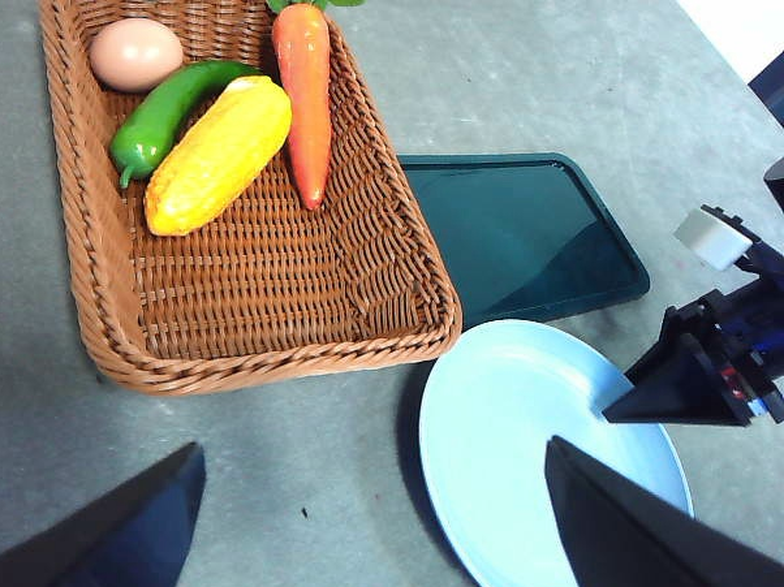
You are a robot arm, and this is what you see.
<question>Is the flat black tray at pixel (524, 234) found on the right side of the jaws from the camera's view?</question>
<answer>Yes</answer>
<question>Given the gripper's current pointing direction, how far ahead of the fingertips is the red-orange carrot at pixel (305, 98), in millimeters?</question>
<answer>325 millimeters</answer>
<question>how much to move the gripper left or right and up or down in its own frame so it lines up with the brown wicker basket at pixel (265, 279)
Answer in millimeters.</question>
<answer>Left by 71 millimeters, down by 39 millimeters</answer>
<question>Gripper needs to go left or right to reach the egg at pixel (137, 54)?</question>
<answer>Left</answer>
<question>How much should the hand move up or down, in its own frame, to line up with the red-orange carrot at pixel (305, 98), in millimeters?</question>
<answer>Up by 67 millimeters</answer>
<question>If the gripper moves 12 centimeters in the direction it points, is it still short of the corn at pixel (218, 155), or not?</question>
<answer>Yes</answer>
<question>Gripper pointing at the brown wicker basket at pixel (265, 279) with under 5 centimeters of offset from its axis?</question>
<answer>No</answer>
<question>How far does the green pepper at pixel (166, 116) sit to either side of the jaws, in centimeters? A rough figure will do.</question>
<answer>Left by 13 centimeters</answer>
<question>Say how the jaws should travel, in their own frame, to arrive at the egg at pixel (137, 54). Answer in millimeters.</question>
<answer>Left by 152 millimeters, up by 93 millimeters, forward by 303 millimeters</answer>
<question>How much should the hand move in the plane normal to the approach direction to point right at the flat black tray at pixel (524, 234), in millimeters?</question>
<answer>Right by 125 millimeters, down by 44 millimeters</answer>
